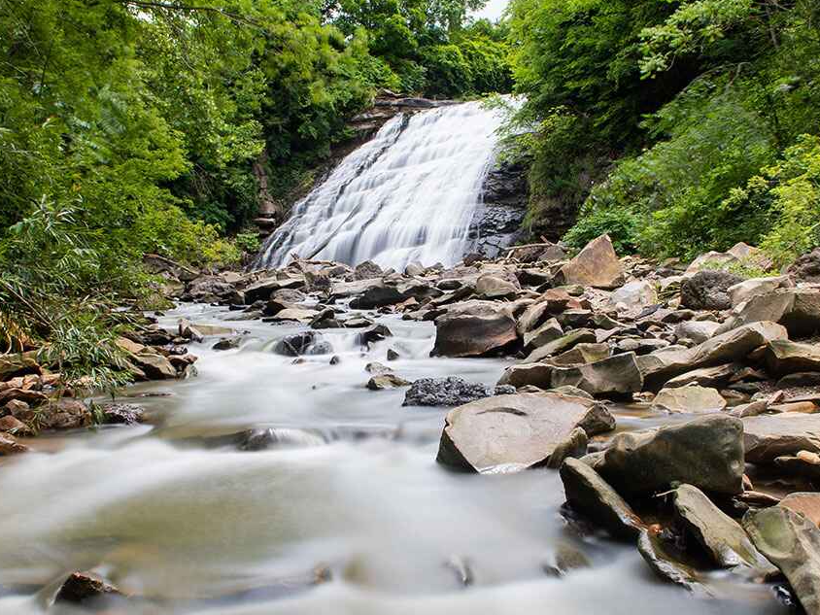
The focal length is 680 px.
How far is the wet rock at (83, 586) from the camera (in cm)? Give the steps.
Endpoints: (55, 591), (120, 591)
Real span ≈ 23.4 cm
Span in the image = 120 − 55 = 65 px
Depth = focal length × real span ÷ span in the image = 680 × 23.4 ÷ 65 = 244.8 cm
